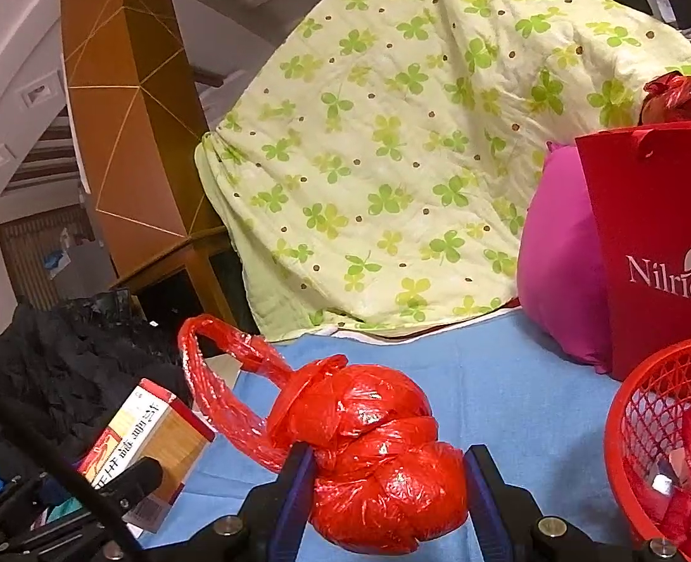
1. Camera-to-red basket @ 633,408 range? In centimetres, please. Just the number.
21.9
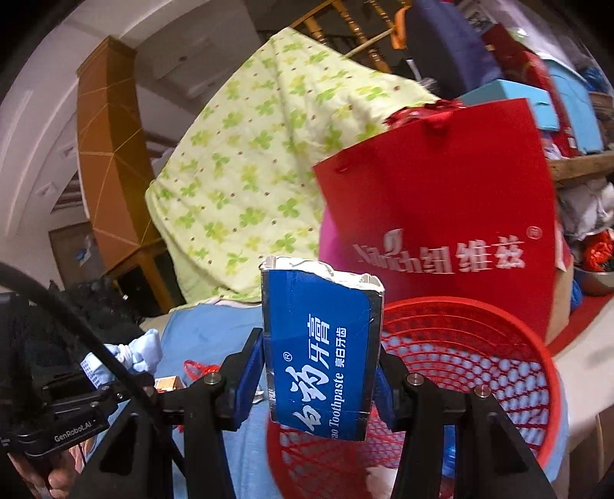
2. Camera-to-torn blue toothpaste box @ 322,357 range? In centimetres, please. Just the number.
9.5
